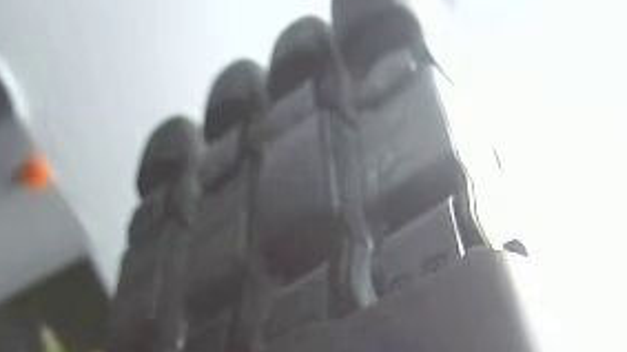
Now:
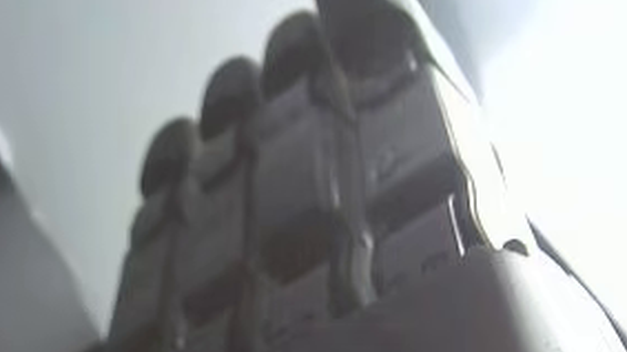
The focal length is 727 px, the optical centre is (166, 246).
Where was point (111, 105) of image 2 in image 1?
[142, 71]
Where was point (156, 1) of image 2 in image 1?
out of view
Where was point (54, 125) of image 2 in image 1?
[77, 86]
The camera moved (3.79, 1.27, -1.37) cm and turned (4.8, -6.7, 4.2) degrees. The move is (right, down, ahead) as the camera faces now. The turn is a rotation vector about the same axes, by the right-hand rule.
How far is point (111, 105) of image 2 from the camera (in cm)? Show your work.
Match in image 1: (142, 71)
Lens distortion: small
Without the rotation = (142, 71) rotated by (-4.8, 6.7, -4.2) degrees = (216, 133)
Disparity in x = 216 - 111 = 105 px
Pixels from centre = 216 - 166 = 50 px
Depth = (focal length × move right - pixels from centre × move ahead) / disparity = (727 × 3.79 - 50 × (-1.37)) / 105 = (2755.33 - (-68.5)) / 105 = 2823.83 / 105 = 26.9 cm
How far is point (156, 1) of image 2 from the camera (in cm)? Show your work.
Match in image 1: out of view, so can't triangulate
Depth by eye ≈ 27.3 cm
